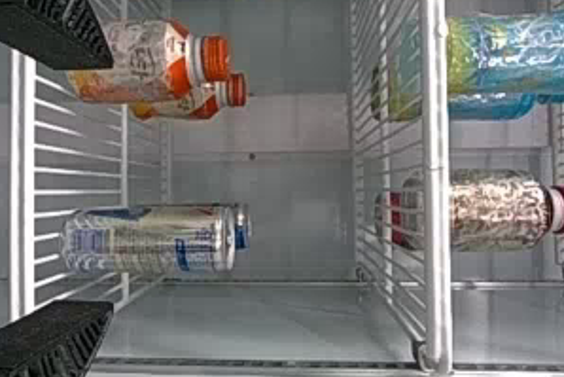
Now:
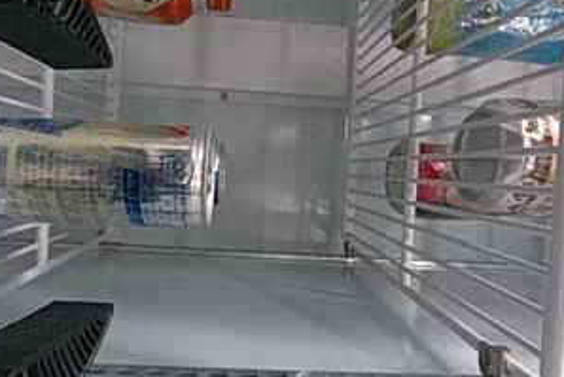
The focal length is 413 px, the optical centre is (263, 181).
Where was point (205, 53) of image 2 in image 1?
[234, 126]
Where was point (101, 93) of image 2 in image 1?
[158, 166]
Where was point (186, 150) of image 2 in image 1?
[211, 223]
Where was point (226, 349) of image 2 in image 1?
[246, 349]
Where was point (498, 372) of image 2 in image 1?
[419, 358]
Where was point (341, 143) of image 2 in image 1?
[350, 186]
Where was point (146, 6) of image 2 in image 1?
[185, 112]
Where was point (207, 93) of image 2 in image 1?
[238, 156]
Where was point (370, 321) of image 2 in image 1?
[355, 330]
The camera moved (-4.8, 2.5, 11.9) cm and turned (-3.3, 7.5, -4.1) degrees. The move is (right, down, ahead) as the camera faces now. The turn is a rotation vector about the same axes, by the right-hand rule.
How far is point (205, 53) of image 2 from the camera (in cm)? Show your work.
Same point in image 1: (234, 126)
Lens distortion: small
With the camera's turn undone = (234, 126) rotated by (3.3, -7.5, 4.1) degrees = (183, 96)
Parallax in y = 96 - 53 = 43 px
Pixels from centre = 96 - 181 = -85 px
Depth = (focal length * move down - pixels from centre * move ahead) / parallax = (413 * 2.5 - (-85) * 11.9) / 43 = (1032.5 - (-1011.5)) / 43 = 2044 / 43 = 47.5 cm
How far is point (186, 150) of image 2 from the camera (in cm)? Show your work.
Same point in image 1: (211, 223)
Lens distortion: small
With the camera's turn undone = (211, 223) rotated by (3.3, -7.5, 4.1) degrees = (153, 194)
Parallax in y = 194 - 150 = 44 px
Pixels from centre = 194 - 181 = 13 px
Depth = (focal length * move down - pixels from centre * move ahead) / parallax = (413 * 2.5 - 13 * 11.9) / 44 = (1032.5 - 154.7) / 44 = 877.8 / 44 = 19.9 cm
